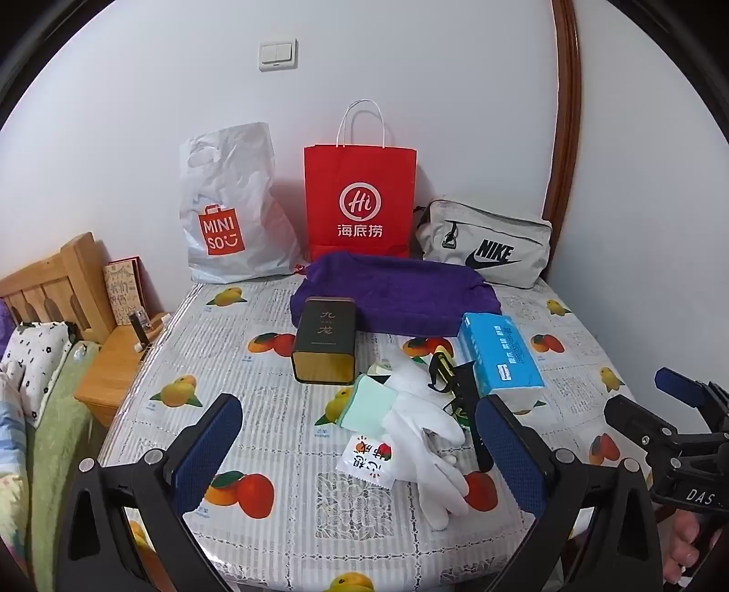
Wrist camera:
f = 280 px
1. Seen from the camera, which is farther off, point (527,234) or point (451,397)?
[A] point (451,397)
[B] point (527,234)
[B] point (527,234)
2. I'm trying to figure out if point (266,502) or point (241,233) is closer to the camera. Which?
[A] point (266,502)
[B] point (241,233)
[A] point (266,502)
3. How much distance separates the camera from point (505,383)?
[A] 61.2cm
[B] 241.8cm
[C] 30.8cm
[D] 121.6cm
[C] 30.8cm
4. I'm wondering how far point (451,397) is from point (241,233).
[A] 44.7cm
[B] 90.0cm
[A] 44.7cm
